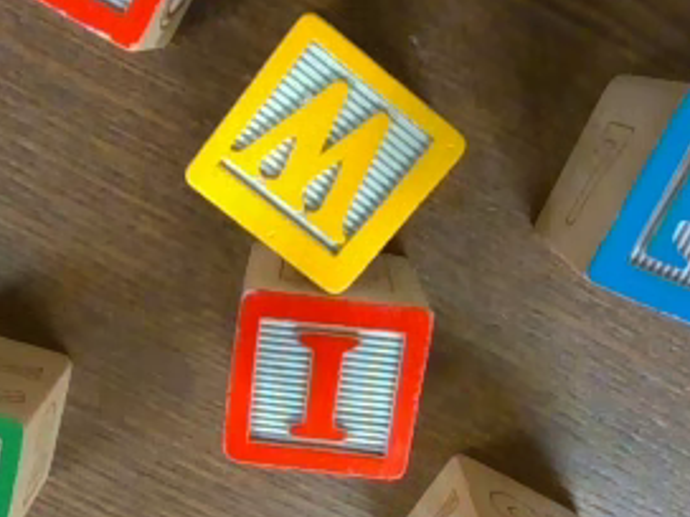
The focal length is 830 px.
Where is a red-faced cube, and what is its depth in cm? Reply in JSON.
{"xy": [331, 361], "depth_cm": 12.9}
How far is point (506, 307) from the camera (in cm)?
15.5
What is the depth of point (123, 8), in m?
0.116
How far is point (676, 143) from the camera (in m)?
0.113
